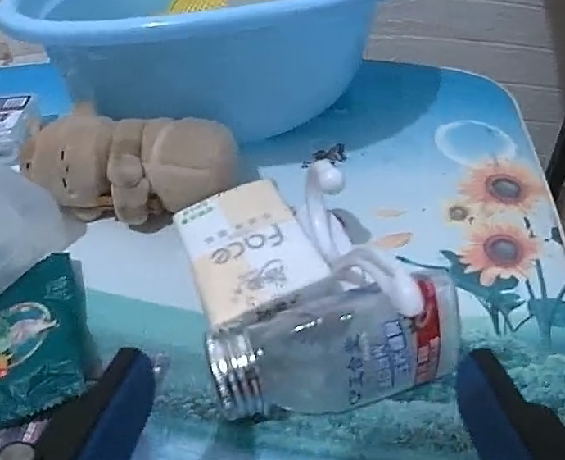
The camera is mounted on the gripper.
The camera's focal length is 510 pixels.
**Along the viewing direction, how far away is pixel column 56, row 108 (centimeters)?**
33.6

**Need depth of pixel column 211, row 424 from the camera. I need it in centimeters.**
16.4

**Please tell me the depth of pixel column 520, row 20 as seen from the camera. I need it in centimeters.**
71.0

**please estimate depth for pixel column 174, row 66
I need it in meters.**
0.213

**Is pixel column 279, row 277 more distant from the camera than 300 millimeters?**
No.

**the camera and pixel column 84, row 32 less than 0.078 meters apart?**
No.

